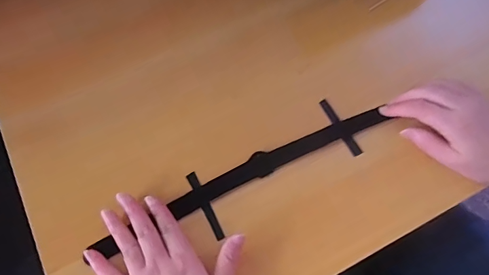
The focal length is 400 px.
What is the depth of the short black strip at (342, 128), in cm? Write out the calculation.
Opposite edges: (321, 100), (359, 154)
Actual size ≈ 6.9 cm
Apparent size = √((359 − 321)² + (154 − 100)²) = 66 px
Depth = focal length × actual size ÷ apparent size = 400 × 6.9 ÷ 66 = 41.8 cm
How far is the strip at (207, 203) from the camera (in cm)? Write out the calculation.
Opposite edges: (189, 173), (222, 239)
Actual size ≈ 7.2 cm
Apparent size = √((222 − 189)² + (239 − 173)²) = 74 px
Depth = focal length × actual size ÷ apparent size = 400 × 7.2 ÷ 74 = 38.9 cm
